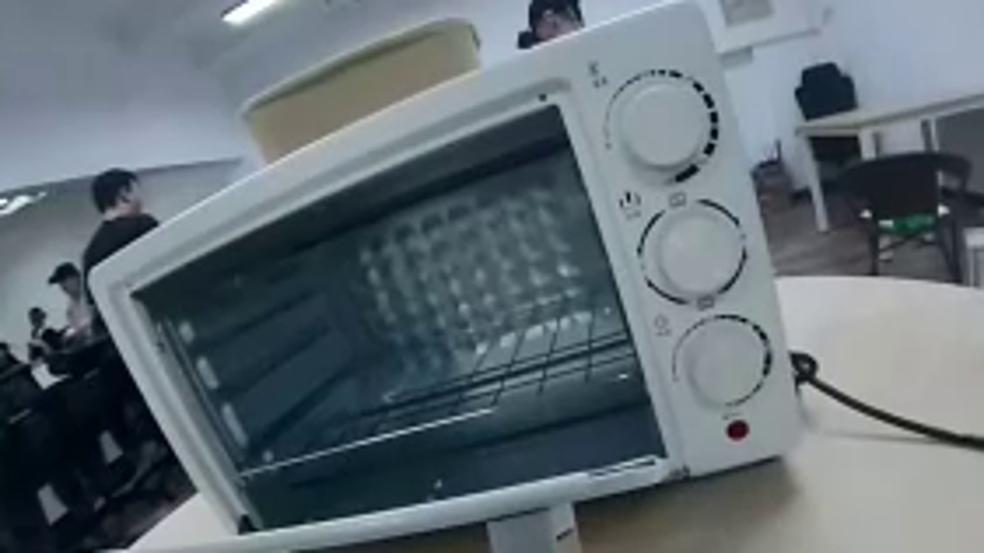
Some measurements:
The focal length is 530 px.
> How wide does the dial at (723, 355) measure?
4.7 cm
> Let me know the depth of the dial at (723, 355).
26.7 cm
